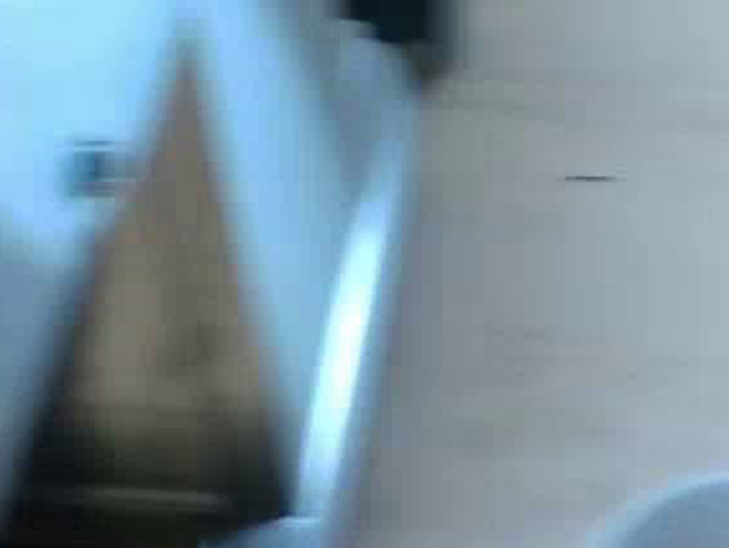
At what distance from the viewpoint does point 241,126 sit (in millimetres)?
344

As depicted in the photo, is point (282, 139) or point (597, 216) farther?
point (597, 216)

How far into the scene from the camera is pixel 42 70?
0.232 meters

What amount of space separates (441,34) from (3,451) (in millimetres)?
374

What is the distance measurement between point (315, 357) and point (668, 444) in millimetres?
118

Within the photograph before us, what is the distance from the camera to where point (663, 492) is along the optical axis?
36.8 cm

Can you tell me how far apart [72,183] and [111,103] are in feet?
0.071

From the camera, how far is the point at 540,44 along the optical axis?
592 millimetres

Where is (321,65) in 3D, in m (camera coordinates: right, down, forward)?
(-0.012, -0.056, 0.422)

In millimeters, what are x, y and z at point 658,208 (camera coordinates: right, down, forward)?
(99, -22, 538)

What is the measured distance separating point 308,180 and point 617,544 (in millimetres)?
125

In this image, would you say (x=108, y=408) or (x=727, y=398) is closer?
(x=108, y=408)

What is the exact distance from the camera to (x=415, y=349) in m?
0.511

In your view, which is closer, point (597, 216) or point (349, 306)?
point (349, 306)

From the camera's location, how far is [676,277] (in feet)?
1.703

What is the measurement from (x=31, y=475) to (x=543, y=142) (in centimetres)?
23.3

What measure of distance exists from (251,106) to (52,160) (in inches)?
4.66

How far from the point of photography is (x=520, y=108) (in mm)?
573

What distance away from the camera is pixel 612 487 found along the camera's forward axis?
18.61 inches

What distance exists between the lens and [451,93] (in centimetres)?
58.2

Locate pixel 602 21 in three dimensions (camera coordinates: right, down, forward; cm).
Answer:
(8.8, -9.3, 59.6)

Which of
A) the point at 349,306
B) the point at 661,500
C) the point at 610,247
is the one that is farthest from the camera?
the point at 610,247

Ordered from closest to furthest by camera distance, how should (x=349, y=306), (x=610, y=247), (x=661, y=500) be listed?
(x=661, y=500), (x=349, y=306), (x=610, y=247)
